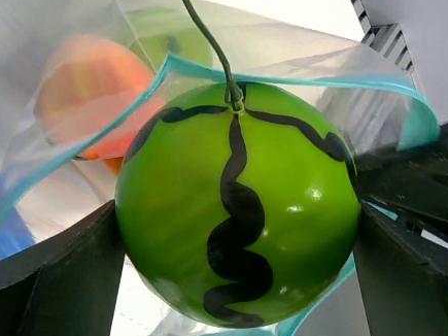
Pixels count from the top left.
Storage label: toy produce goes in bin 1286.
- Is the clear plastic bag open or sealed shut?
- The clear plastic bag is open.
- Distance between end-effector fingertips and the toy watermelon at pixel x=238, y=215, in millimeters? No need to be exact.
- 41 mm.
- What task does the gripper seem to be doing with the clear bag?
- Moving toy produce into or out of it
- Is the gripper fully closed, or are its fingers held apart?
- The gripper's fingers are held apart around an object.
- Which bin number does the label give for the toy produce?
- Bin 1286
